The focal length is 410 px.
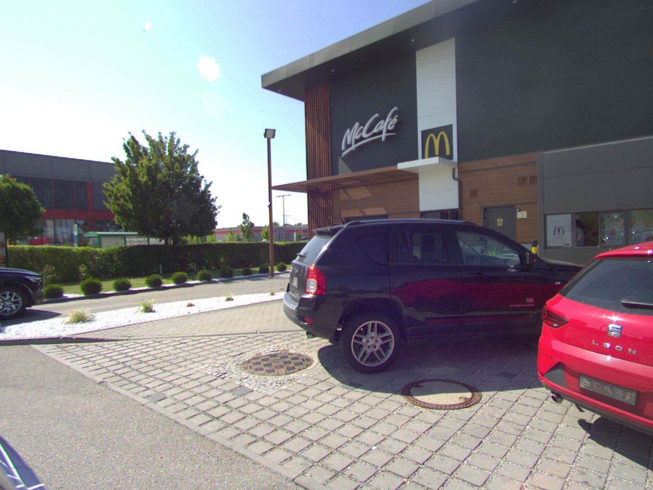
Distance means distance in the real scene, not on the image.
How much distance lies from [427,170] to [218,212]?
1045 cm

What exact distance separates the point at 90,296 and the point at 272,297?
599 centimetres

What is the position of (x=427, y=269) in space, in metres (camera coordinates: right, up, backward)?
(1.12, -0.26, -4.60)

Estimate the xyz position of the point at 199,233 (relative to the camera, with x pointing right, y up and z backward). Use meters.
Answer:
(-6.00, 0.53, -19.60)

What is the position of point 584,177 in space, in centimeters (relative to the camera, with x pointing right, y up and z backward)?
(747, 190, -1189)

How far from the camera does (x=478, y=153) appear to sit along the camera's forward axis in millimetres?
14984

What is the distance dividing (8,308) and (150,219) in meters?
9.50

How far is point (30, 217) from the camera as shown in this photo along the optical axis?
129 ft

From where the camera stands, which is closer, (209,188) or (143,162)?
(143,162)

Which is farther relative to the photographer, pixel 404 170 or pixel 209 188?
pixel 209 188

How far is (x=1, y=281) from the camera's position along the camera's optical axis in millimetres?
8946

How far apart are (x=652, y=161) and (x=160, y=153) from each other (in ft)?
63.6

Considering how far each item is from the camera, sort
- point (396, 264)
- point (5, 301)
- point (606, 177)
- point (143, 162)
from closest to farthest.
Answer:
point (396, 264) < point (5, 301) < point (606, 177) < point (143, 162)

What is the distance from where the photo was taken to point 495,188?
1462cm

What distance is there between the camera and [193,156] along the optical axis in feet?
67.6

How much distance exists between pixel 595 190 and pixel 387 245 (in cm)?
998

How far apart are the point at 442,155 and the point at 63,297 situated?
1356 cm

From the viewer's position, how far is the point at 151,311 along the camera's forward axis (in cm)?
863

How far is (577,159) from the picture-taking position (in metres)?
12.0

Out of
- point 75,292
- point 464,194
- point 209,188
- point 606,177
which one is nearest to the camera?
point 606,177

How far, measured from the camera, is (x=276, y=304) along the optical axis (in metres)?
9.42

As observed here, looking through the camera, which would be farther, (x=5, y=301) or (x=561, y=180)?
(x=561, y=180)

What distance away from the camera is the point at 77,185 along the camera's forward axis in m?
50.8
